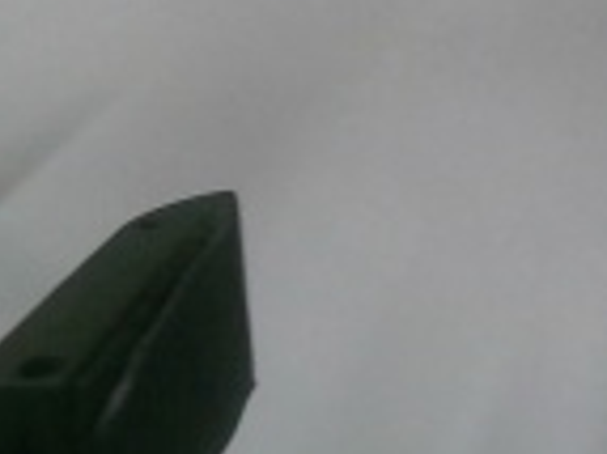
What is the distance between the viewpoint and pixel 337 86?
0.938 ft

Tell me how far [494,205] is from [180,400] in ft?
0.597

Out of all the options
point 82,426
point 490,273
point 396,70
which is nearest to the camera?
point 82,426

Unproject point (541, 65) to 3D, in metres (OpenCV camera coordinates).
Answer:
(0.078, -0.053, 0.293)

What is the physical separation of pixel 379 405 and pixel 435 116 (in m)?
0.102

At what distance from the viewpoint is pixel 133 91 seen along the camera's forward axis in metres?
0.283

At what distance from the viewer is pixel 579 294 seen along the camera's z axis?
0.745ft

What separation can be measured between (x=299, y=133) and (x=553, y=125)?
77 millimetres

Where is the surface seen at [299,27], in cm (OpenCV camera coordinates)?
(0.0, -6.6, 30.7)

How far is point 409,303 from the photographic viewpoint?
0.745 feet

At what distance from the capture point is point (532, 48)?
299 millimetres

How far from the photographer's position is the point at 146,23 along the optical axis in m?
0.307

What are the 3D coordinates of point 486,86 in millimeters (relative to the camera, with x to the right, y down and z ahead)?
(58, -44, 286)

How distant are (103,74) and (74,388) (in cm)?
23.5

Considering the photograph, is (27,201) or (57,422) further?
(27,201)

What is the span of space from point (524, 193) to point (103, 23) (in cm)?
14.6

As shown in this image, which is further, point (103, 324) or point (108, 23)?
point (108, 23)

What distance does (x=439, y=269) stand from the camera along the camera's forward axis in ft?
0.768

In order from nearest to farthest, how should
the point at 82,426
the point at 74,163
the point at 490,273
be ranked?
the point at 82,426
the point at 490,273
the point at 74,163

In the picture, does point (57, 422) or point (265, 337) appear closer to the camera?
point (57, 422)

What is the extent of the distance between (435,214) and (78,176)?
0.095 meters

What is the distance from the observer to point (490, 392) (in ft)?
0.684

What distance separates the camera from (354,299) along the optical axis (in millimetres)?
228
